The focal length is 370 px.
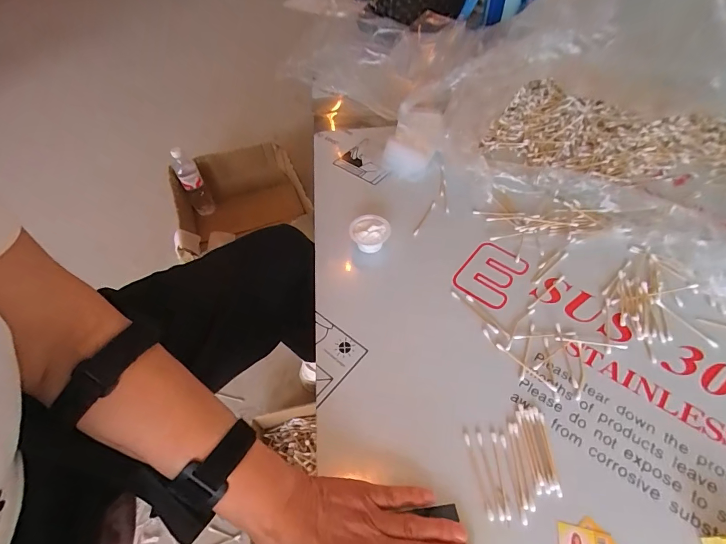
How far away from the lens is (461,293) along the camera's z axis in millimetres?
452

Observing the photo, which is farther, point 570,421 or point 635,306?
point 635,306

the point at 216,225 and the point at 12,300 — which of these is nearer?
the point at 12,300

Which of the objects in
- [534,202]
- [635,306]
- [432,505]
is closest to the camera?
[432,505]

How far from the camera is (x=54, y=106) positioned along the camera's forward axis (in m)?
1.18

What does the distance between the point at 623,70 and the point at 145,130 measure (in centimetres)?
122.7

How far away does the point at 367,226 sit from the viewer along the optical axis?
48.8cm

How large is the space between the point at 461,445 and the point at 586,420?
0.420ft

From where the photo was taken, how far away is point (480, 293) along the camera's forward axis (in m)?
0.45

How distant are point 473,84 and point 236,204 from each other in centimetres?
85.3

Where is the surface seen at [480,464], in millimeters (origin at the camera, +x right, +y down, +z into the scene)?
(109, 179, 343)

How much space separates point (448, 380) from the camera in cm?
39.0

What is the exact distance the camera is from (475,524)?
317 millimetres

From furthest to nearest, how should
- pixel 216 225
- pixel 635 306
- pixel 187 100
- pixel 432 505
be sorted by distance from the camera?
pixel 216 225, pixel 187 100, pixel 635 306, pixel 432 505

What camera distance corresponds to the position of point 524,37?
0.57 m

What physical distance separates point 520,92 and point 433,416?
0.59 m

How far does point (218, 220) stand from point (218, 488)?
3.450 ft

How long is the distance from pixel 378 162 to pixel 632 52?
419mm

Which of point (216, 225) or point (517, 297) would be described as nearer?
point (517, 297)

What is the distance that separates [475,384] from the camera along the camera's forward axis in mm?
385

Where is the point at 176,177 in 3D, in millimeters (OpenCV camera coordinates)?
(-545, -278, 1079)

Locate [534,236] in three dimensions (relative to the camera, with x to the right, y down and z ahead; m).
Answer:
(0.231, -0.047, 0.496)

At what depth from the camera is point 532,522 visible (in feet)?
1.03
